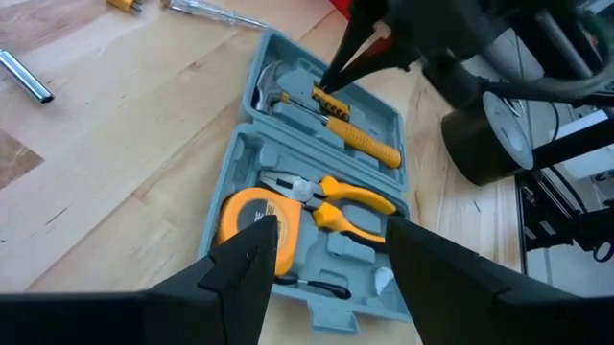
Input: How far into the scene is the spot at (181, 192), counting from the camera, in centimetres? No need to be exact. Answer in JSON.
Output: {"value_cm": 22}
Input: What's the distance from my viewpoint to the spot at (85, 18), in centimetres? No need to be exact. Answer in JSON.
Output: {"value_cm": 23}
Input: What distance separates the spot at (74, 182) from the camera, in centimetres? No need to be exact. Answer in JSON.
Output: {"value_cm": 19}
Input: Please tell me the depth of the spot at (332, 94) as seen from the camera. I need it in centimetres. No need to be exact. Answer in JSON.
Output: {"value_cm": 34}
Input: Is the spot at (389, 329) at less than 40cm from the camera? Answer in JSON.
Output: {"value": true}
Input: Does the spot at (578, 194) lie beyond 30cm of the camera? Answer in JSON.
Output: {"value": true}
